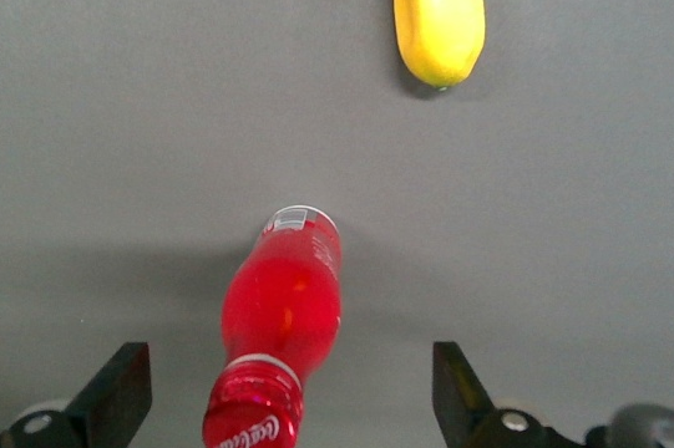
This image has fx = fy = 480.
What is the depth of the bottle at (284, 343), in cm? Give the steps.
Actual span ~ 4.2 cm
Opposite edges: (222, 322), (326, 357)
Span in the image = sqrt((326 - 222)**2 + (357 - 322)**2) = 110 px
Distance from the camera = focal length * actual span / span in the image = 480 * 4.2 / 110 = 18.3 cm
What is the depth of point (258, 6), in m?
0.29
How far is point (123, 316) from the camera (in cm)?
33.0
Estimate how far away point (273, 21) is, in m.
0.29
